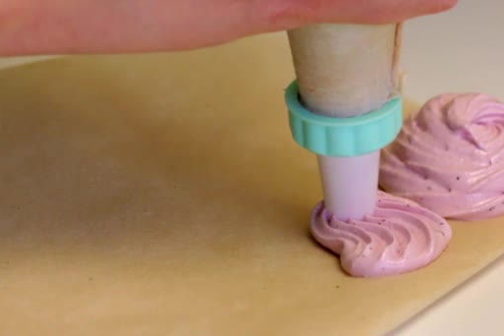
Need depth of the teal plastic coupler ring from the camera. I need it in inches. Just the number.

15.2

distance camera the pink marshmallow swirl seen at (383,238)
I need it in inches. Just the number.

16.2

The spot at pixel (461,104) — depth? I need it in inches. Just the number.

17.3

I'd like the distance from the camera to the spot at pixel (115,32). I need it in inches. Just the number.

14.2

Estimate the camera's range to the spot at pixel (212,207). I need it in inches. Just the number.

17.7

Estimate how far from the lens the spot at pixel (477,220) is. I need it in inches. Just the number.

16.8

